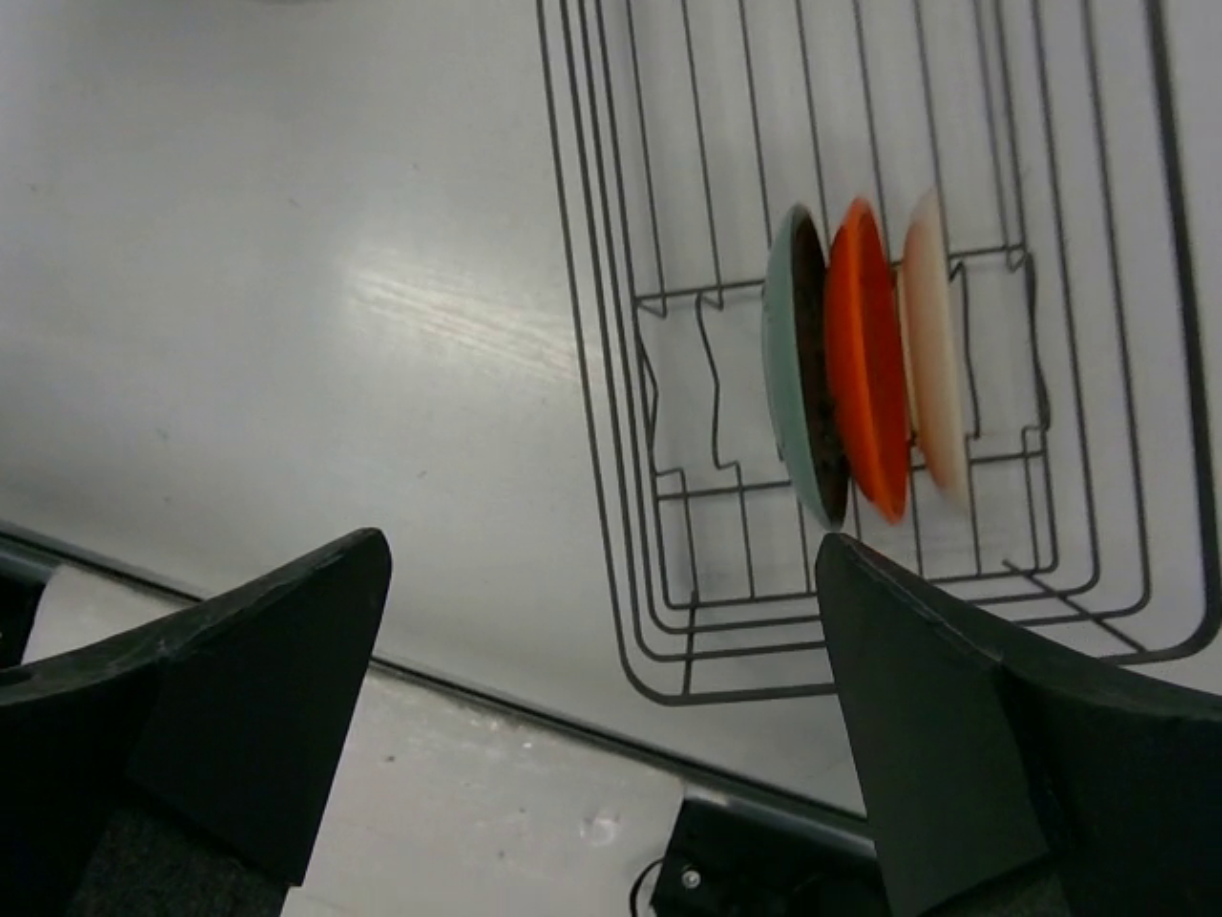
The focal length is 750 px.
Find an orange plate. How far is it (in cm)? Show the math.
Location: (860, 306)
Opposite edges: (852, 203), (877, 506)
Size in pixels = √((877 − 852)² + (506 − 203)²) = 304 px
Physical size ≈ 13.1 cm
Depth = focal length × physical size ÷ size in pixels = 750 × 13.1 ÷ 304 = 32.3 cm
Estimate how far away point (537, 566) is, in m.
0.44
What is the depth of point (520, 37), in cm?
43.2
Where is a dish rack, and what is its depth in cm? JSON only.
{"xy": [707, 115], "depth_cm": 42.3}
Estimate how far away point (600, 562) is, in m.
0.43
